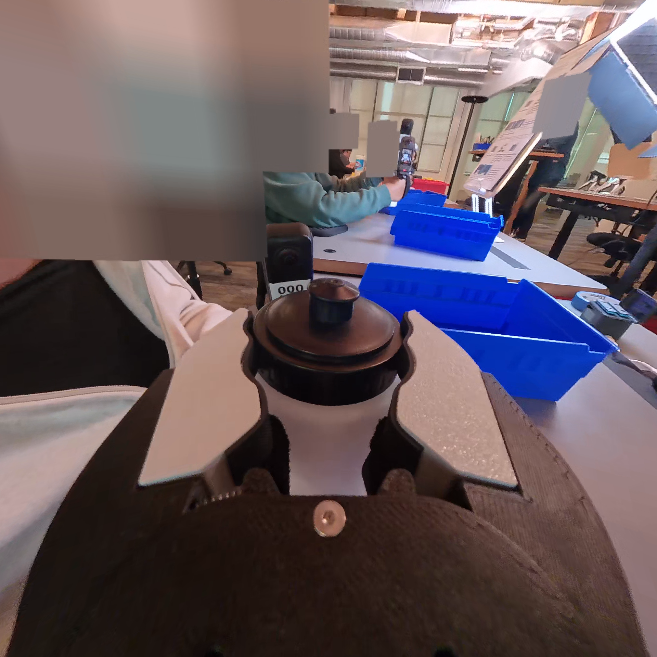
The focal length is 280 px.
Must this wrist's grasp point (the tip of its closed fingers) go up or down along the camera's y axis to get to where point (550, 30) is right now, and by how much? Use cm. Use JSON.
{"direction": "up", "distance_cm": 423.8}

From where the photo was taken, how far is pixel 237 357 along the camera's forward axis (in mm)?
94

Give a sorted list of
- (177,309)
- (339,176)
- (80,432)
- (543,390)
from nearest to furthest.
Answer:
(80,432) < (177,309) < (543,390) < (339,176)

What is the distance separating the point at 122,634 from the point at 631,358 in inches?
28.07

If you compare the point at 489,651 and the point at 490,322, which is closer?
the point at 489,651

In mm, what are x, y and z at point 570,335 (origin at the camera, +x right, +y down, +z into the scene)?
(331, 10, 377)

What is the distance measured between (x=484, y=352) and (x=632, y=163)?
2827 mm

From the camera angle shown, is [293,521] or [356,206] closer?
[293,521]

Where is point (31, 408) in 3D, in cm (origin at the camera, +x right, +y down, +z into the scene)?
(-15.7, 4.2, 14.5)

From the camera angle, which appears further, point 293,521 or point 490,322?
point 490,322

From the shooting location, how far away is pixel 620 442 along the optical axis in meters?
0.33

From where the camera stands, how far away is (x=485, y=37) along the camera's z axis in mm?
4606

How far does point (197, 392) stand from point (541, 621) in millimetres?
83

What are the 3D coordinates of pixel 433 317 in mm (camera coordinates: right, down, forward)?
(203, -22, 534)

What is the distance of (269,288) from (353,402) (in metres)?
0.18

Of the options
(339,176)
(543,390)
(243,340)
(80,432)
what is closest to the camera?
(243,340)

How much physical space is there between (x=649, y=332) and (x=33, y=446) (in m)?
0.92

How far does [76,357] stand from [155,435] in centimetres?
19.6

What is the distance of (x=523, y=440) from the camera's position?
6.9 cm

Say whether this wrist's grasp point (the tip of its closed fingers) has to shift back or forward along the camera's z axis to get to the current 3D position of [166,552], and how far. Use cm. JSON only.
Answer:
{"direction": "back", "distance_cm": 9.9}

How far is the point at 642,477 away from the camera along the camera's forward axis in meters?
0.29

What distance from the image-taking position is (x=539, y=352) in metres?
0.33

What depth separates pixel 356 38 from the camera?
15.608 ft

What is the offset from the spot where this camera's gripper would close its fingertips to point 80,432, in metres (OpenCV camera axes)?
(-0.150, 0.072, 0.024)

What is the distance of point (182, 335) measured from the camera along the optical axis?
25.2 cm

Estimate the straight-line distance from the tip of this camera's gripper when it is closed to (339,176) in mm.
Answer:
1906

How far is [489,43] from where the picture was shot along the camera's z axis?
181.75 inches
